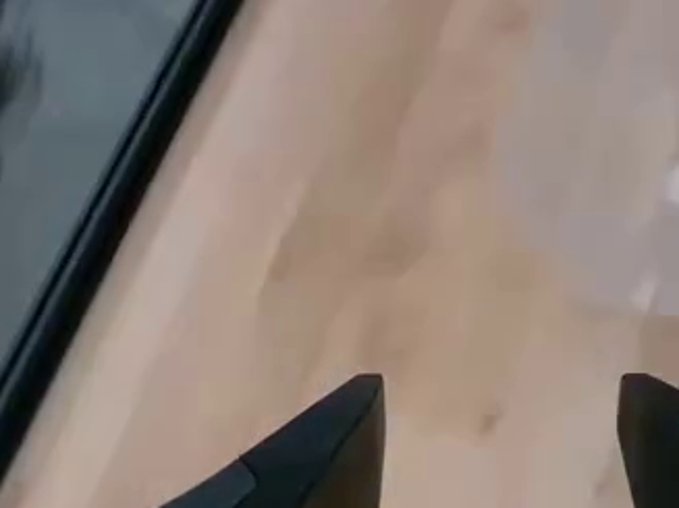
quick q: the spot at pixel (320,465) farther from cam than the spot at pixel (530,185)? (Y/N)
N.
I'd like to know the distance between the spot at pixel (366,363) and the spot at pixel (270,249).
9 centimetres.
Does the spot at pixel (270,249) fall at a range of less than 15 centimetres from the camera? (Y/N)
N.
Not the pixel distance, the real one: how far is the spot at pixel (530,185) from the spot at pixel (337,488)?
25 centimetres.
What's the length of the vector from the spot at pixel (536,52) to the spot at pixel (640,100)?
6 centimetres.
How much distance separates the camera from the spot at pixel (337,488)?
8 centimetres.
